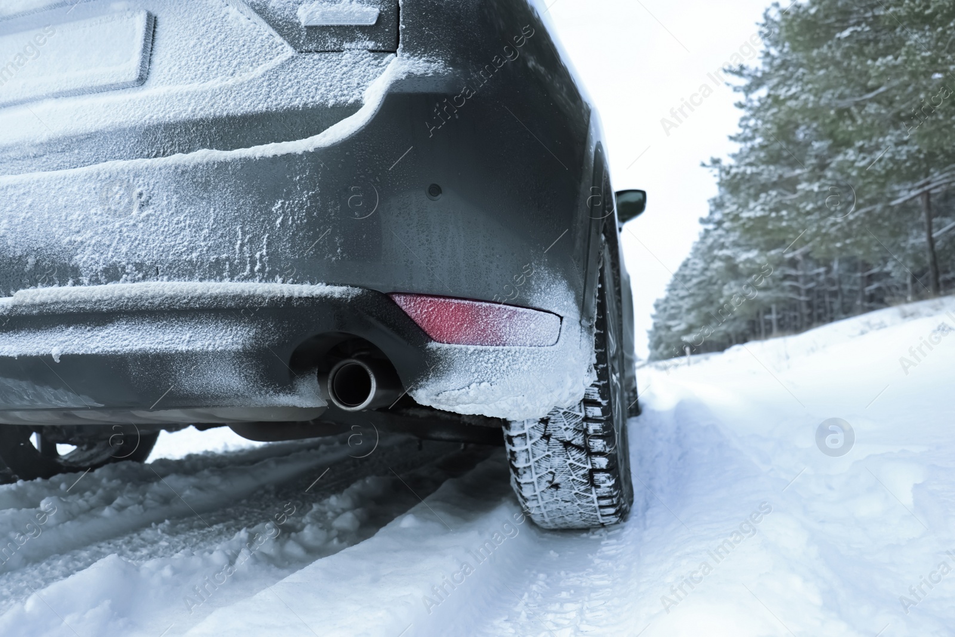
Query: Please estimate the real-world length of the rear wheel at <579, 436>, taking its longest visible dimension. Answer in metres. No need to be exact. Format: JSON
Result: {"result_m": 0.57}
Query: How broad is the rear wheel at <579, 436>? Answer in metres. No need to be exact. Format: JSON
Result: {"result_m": 0.24}
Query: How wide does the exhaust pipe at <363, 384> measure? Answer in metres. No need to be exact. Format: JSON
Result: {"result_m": 0.08}
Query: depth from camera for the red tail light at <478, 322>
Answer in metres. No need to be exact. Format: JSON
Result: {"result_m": 1.09}
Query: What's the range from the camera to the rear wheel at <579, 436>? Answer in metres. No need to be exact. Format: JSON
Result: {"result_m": 1.40}
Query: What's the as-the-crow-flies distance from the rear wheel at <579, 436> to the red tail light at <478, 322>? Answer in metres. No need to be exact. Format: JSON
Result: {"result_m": 0.43}
